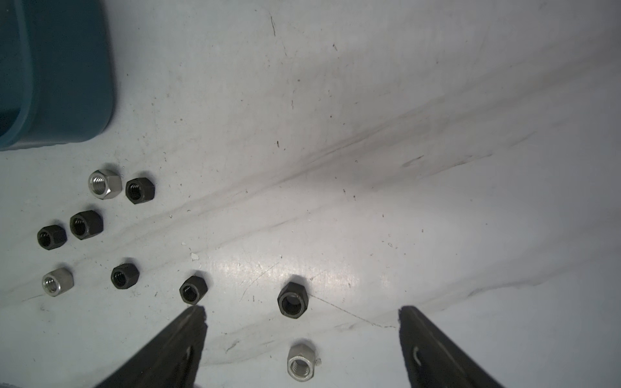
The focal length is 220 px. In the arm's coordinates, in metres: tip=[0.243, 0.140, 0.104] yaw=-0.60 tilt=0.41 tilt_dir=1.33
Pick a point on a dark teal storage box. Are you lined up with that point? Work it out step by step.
Dark teal storage box: at (57, 97)
Where the gripper would land: (320, 249)
Offset right in the picture ≈ -0.190 m
Offset up in the picture ≈ 0.111 m
Picture right, in the arm's axes = (cos(yaw), sin(yaw)) = (cos(-0.60), sin(-0.60)) = (0.825, -0.565)
Picture up, in the arm's axes = (-sin(yaw), cos(yaw)) = (0.565, 0.825)
Move = offset right × picture right + offset up × picture up = -0.190 × (0.825, -0.565) + 0.111 × (0.565, 0.825) = (-0.094, 0.199) m
Goal = tip + move = (0.243, 0.140) + (-0.094, 0.199) = (0.149, 0.339) m
Length of the move = √((-0.094)² + 0.199²) = 0.220 m
Lined up (within 0.02 m)? 0.220 ≥ 0.02, so no
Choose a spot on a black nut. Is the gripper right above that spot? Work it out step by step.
Black nut: at (294, 296)
Where the gripper would land: (320, 249)
Offset right in the picture ≈ -0.024 m
Offset up in the picture ≈ -0.042 m
Picture right, in the arm's axes = (cos(yaw), sin(yaw)) = (cos(-0.60), sin(-0.60)) = (0.825, -0.565)
Picture up, in the arm's axes = (-sin(yaw), cos(yaw)) = (0.565, 0.825)
Move = offset right × picture right + offset up × picture up = -0.024 × (0.825, -0.565) + (-0.042) × (0.565, 0.825) = (-0.044, -0.021) m
Goal = tip + move = (0.243, 0.140) + (-0.044, -0.021) = (0.199, 0.119) m
Length of the move = √((-0.044)² + (-0.021)²) = 0.049 m
Lined up (within 0.02 m)? 0.049 ≥ 0.02, so no
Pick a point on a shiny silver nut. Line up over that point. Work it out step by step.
Shiny silver nut: at (57, 282)
Where the gripper would land: (320, 249)
Offset right in the picture ≈ -0.272 m
Offset up in the picture ≈ -0.044 m
Picture right, in the arm's axes = (cos(yaw), sin(yaw)) = (cos(-0.60), sin(-0.60)) = (0.825, -0.565)
Picture up, in the arm's axes = (-sin(yaw), cos(yaw)) = (0.565, 0.825)
Move = offset right × picture right + offset up × picture up = -0.272 × (0.825, -0.565) + (-0.044) × (0.565, 0.825) = (-0.249, 0.117) m
Goal = tip + move = (0.243, 0.140) + (-0.249, 0.117) = (-0.006, 0.257) m
Length of the move = √((-0.249)² + 0.117²) = 0.275 m
Lined up before the move (within 0.02 m)? 0.275 ≥ 0.02, so no
